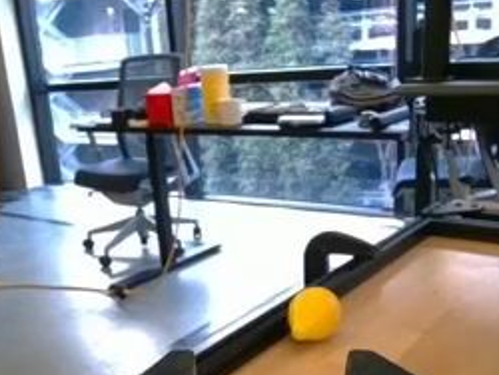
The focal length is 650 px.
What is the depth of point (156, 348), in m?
2.15
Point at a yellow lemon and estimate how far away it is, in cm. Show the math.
Location: (314, 306)
Opposite edges: (288, 314), (340, 314)
Span in the image = 340 - 288 = 52 px
True span ≈ 4.2 cm
Depth = focal length × true span / span in the image = 650 × 4.2 / 52 = 52.5 cm
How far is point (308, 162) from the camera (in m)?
3.53
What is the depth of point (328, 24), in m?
3.34
